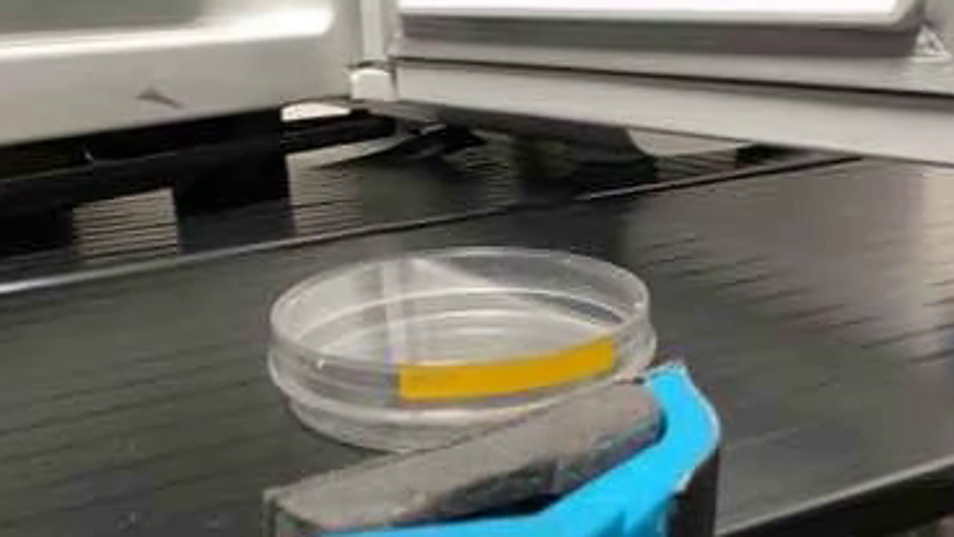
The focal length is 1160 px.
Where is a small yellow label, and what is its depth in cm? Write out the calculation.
Pixel: (462, 380)
Opposite edges: (399, 388), (615, 358)
Size in pixels = sqrt((615 - 399)^2 + (388 - 358)^2) = 218 px
Physical size ≈ 4.8 cm
Distance from the camera = focal length * physical size / size in pixels = 1160 * 4.8 / 218 = 25.5 cm
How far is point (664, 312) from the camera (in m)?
0.343
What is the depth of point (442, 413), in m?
0.252
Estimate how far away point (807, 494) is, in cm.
22.7
